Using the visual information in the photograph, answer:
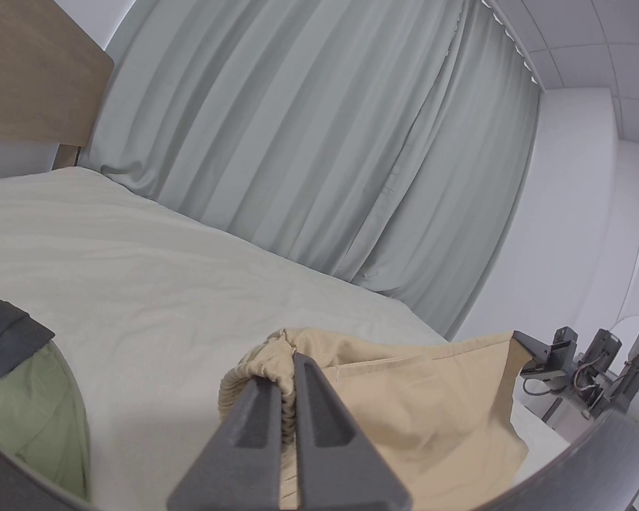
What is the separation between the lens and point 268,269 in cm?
83.8

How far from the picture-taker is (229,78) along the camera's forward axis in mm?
765

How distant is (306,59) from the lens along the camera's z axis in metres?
0.85

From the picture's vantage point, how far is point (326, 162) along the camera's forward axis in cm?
107.5

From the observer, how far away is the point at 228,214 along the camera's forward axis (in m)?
1.00

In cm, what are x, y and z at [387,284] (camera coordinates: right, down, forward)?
(42.2, 18.2, 143.8)

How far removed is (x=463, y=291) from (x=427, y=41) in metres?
1.78

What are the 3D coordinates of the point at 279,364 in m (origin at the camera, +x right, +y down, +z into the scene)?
(-0.013, 0.038, 0.077)

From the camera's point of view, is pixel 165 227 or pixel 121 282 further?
pixel 165 227

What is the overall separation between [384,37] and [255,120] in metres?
0.86

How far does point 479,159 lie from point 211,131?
1.71m

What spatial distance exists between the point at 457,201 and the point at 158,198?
5.670 feet

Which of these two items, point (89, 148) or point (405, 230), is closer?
point (89, 148)

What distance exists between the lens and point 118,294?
285mm

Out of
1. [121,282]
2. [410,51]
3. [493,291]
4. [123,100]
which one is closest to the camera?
[121,282]

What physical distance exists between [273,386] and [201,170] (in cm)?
104.8

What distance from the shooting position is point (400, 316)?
116.9cm

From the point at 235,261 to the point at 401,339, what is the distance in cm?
64.8

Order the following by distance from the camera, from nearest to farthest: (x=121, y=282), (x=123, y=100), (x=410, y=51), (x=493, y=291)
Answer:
(x=121, y=282)
(x=123, y=100)
(x=410, y=51)
(x=493, y=291)

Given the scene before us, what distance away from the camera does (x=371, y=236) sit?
1.27m

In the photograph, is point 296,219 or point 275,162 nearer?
point 275,162

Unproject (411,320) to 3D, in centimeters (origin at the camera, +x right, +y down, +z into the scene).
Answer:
(49.6, 34.8, 121.8)

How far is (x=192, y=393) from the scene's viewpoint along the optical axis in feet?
0.77
